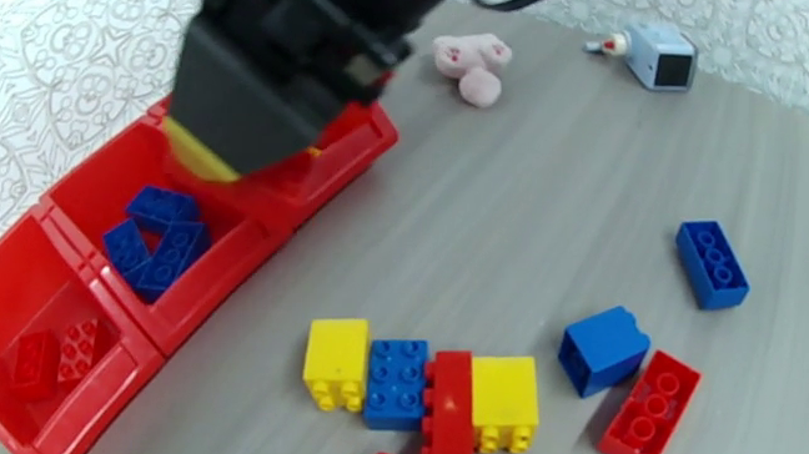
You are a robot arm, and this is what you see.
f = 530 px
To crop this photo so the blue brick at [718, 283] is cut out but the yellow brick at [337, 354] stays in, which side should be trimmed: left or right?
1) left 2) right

2

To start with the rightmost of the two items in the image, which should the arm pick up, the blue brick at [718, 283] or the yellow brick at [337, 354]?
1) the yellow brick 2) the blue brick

2

